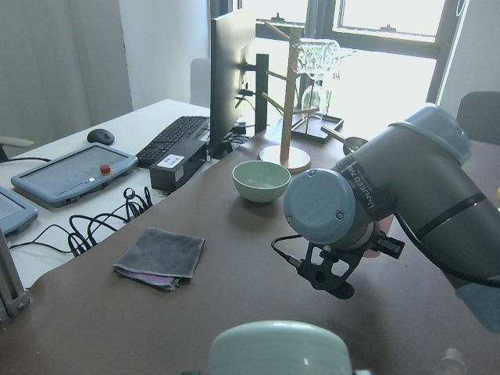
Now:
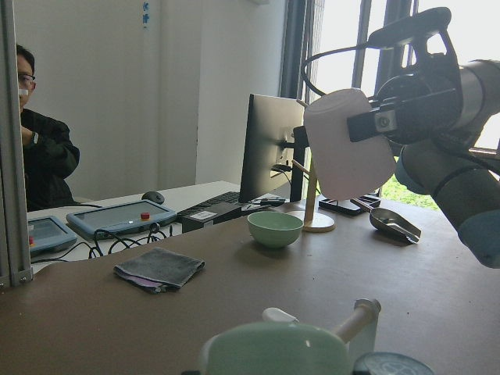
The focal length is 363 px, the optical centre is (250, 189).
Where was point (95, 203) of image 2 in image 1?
[36, 153]
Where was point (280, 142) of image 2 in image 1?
[241, 65]
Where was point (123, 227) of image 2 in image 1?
[84, 188]
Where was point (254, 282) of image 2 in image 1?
[260, 254]
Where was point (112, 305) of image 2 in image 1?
[132, 317]
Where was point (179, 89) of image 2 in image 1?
out of view
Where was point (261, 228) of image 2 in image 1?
[250, 188]
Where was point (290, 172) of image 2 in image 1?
[252, 97]
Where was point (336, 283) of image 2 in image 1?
hidden
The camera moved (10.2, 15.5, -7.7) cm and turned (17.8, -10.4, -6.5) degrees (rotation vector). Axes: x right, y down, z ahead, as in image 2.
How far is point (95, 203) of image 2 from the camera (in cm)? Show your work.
Same point in image 1: (36, 153)
Lens distortion: small
With the camera's turn undone = (36, 153) rotated by (-17.8, 10.4, 6.5) degrees = (115, 246)
Disparity in y = 246 − 203 = 43 px
Pixels from centre = 246 − 189 = 57 px
Depth = (focal length × move down − pixels from centre × move ahead) / disparity = (363 × 15.5 − 57 × (-7.7)) / 43 = (5626.5 − (-438.9)) / 43 = 6065.4 / 43 = 141.1 cm
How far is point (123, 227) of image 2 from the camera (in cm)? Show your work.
Same point in image 1: (84, 188)
Lens distortion: small
With the camera's turn undone = (84, 188) rotated by (-17.8, 10.4, 6.5) degrees = (149, 286)
Disparity in y = 286 − 227 = 59 px
Pixels from centre = 286 − 189 = 97 px
Depth = (focal length × move down − pixels from centre × move ahead) / disparity = (363 × 15.5 − 97 × (-7.7)) / 59 = (5626.5 − (-746.9)) / 59 = 6373.4 / 59 = 108.0 cm
